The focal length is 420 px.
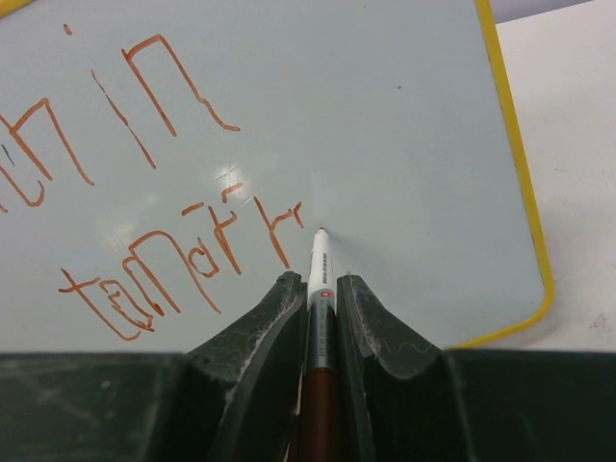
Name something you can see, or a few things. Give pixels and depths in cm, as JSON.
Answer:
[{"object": "brown-and-white marker", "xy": [320, 265], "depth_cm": 14.7}]

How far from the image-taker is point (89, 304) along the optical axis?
26.0cm

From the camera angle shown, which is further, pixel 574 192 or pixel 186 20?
pixel 574 192

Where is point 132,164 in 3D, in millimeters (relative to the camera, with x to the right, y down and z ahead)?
(-91, -35, 223)

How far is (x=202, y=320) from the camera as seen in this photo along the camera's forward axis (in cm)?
26.7

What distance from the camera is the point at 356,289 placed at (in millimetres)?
119

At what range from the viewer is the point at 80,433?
30 mm

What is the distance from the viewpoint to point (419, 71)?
20.2 cm

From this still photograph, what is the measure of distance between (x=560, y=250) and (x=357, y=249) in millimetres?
171

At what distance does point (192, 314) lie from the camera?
0.265m

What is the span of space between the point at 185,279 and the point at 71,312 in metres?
0.075

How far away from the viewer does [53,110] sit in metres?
0.210

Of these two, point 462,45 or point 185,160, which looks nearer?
point 462,45

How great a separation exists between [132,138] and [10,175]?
6.9 cm

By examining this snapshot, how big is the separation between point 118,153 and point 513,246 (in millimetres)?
228

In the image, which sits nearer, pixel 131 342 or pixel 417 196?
pixel 417 196

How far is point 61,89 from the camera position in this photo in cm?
20.6

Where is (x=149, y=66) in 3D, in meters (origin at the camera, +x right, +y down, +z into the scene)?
(-0.075, -0.078, 0.202)
